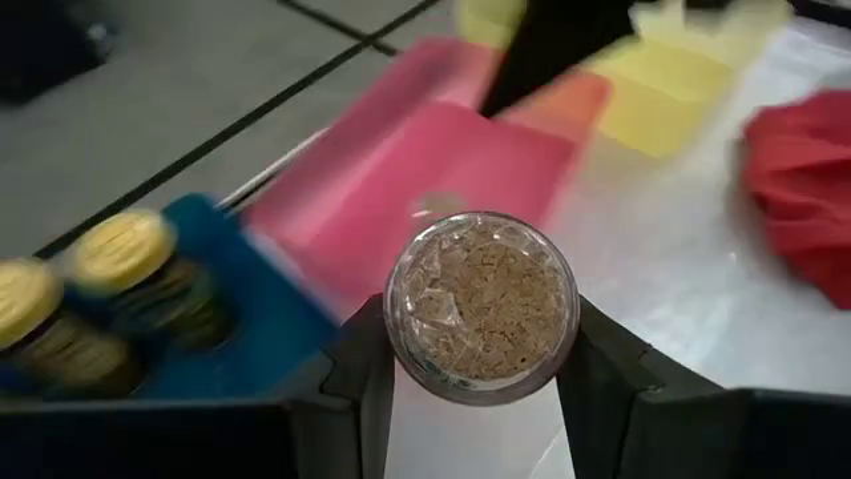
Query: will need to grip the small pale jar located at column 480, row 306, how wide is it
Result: about 3.8 cm
